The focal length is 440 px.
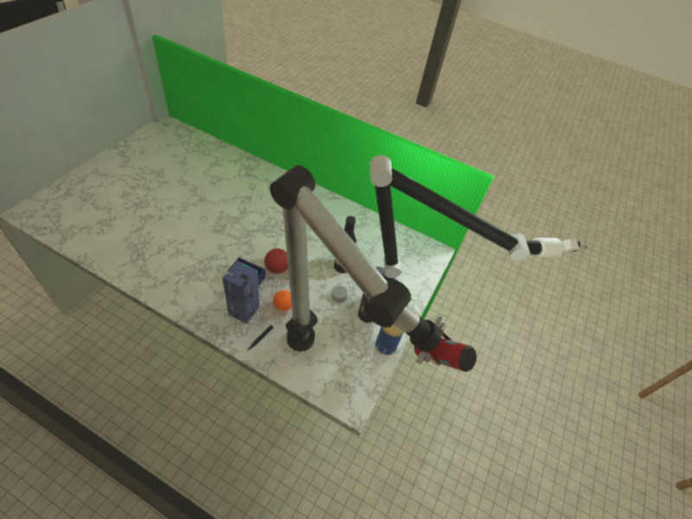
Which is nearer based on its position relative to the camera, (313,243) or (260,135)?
(313,243)

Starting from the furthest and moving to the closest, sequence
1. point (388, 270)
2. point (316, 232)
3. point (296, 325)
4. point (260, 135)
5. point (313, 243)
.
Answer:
1. point (260, 135)
2. point (313, 243)
3. point (388, 270)
4. point (296, 325)
5. point (316, 232)

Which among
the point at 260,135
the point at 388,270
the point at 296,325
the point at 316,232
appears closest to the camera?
the point at 316,232

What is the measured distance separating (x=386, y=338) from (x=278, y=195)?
570 millimetres

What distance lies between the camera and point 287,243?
97.5 cm

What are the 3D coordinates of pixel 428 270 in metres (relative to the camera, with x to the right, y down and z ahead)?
(0.290, 0.038, 1.538)

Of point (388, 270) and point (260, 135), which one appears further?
point (260, 135)

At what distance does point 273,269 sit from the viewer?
1.40 metres

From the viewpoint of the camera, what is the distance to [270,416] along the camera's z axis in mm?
1764

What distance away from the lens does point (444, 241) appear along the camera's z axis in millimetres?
1619

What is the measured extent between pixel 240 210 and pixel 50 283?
2.876ft

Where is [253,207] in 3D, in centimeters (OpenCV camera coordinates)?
(-34.2, -19.4, 162.9)

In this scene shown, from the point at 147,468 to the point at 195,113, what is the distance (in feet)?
4.55

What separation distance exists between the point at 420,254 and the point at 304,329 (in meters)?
0.58

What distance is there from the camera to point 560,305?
7.546 ft

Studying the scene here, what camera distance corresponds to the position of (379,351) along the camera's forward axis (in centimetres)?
130.8

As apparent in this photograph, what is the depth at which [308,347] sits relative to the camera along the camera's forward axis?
4.184 ft

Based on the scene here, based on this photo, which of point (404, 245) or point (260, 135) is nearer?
point (404, 245)

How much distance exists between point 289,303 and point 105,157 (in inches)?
39.33

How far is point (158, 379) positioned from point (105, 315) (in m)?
0.42

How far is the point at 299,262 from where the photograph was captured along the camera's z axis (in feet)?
3.32

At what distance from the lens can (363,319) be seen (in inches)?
53.69

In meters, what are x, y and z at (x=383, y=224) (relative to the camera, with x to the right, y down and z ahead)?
(0.105, -0.098, 1.229)
